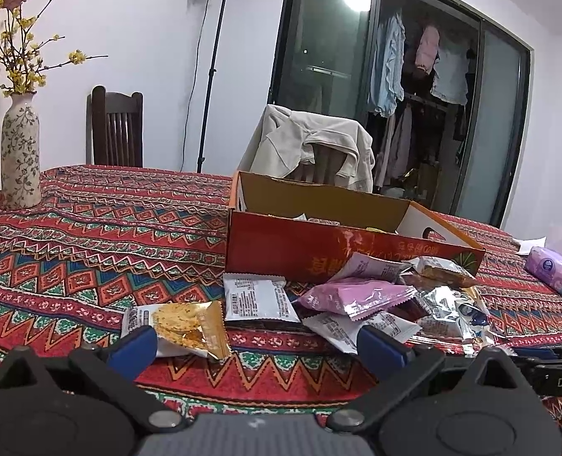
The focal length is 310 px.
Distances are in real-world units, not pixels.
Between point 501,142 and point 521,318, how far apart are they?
269.2cm

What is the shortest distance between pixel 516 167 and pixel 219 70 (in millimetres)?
2634

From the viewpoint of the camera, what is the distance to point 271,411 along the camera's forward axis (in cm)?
16.6

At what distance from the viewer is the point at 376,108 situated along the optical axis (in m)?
2.553

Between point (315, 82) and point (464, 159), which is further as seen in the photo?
point (464, 159)

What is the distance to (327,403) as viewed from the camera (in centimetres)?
18.0

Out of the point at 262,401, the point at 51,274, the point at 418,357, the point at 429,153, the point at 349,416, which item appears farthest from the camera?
the point at 429,153

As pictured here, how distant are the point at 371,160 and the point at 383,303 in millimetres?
1222

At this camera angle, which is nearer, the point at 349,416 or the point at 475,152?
the point at 349,416

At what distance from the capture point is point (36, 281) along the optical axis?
0.748ft

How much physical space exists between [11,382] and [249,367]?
0.533ft

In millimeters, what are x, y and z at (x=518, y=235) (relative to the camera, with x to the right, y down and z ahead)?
(2250, 25, 2335)

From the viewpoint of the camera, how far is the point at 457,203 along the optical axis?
245.2cm

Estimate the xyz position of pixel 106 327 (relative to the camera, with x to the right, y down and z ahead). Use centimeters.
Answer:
(-13.1, 7.4, 20.1)

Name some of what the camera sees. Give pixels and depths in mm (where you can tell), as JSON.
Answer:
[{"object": "purple tissue pack", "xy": [551, 269]}, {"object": "orange cracker packet", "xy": [188, 328], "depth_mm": 208}]

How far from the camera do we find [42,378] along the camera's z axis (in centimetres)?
5.8

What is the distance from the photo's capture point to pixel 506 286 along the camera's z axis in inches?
17.00

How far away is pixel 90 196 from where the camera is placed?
48.5cm
